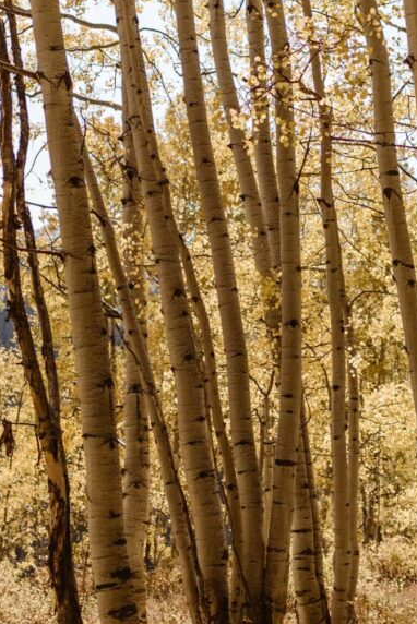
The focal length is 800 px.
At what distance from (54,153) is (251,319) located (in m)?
4.91

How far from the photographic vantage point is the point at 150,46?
34.0 feet

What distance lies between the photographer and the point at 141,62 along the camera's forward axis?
6.57 meters

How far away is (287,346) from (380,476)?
20.1 meters

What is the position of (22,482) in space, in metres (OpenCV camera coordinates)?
(-5.82, 5.31, 25.70)

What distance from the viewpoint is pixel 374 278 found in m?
10.8

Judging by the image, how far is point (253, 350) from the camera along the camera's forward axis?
11685mm

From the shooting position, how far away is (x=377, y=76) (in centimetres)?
626

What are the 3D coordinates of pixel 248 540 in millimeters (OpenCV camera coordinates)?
(312, 1779, 6454)

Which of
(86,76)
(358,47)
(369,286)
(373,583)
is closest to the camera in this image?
(358,47)

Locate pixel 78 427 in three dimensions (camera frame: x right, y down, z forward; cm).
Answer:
(-201, 176, 1260)

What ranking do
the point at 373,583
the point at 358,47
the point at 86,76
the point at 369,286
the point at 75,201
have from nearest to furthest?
the point at 75,201 < the point at 358,47 < the point at 86,76 < the point at 369,286 < the point at 373,583

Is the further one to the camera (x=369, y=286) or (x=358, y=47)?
(x=369, y=286)

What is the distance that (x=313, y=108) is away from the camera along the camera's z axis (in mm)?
6162

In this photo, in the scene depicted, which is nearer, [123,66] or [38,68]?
[38,68]

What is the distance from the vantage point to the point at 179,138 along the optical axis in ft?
49.2

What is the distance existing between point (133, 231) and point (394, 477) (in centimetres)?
2023

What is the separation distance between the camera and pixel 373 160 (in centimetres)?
948

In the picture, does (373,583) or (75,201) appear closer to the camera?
(75,201)

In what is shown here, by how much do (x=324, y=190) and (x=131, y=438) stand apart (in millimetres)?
3069

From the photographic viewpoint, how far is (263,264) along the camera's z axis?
7669mm

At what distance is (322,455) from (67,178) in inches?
494

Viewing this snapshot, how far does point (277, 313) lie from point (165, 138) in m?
9.36
